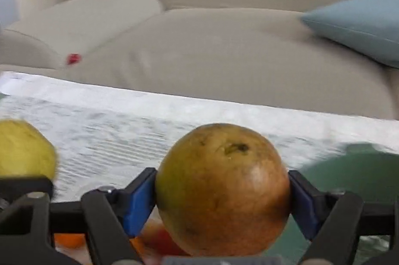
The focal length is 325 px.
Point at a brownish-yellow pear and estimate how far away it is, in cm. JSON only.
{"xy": [223, 192], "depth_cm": 10.6}
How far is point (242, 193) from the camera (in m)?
0.11
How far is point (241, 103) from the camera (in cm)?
50.7
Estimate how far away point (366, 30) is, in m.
0.62
